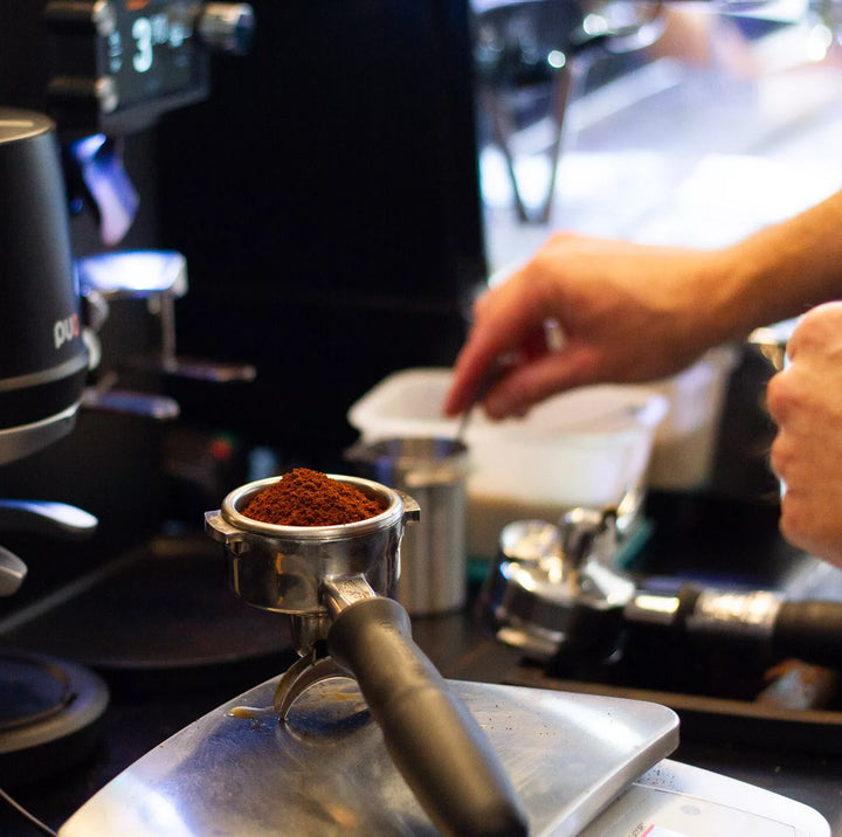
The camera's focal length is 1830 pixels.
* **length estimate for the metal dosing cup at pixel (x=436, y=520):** 8.7cm
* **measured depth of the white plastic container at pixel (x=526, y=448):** 97.3cm
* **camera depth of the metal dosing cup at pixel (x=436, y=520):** 89.2cm
